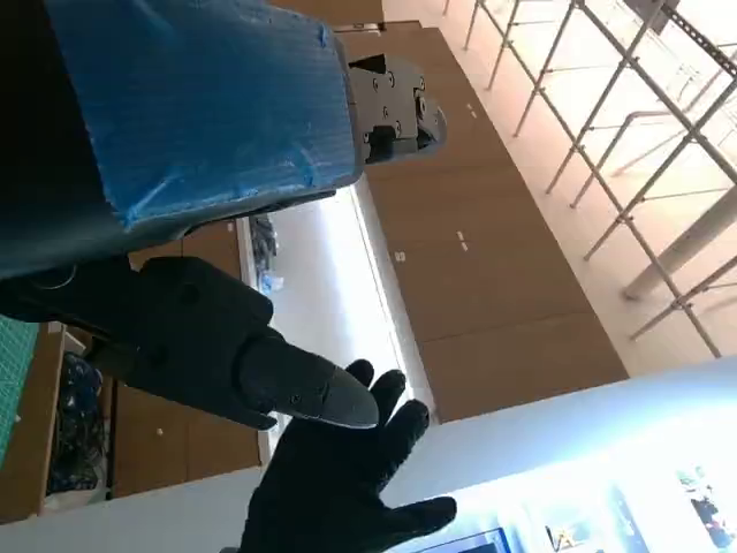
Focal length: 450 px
- the spot at pixel column 590, row 441 z-depth: 1.1 metres
- depth at the spot at pixel column 516, row 255: 2.3 metres
- the spot at pixel column 214, row 431 depth value: 1.9 metres
- larger camera distance the spot at pixel column 507, row 417 or the spot at pixel column 700, row 189: The spot at pixel column 700, row 189
- the spot at pixel column 615, row 76 depth: 2.9 metres
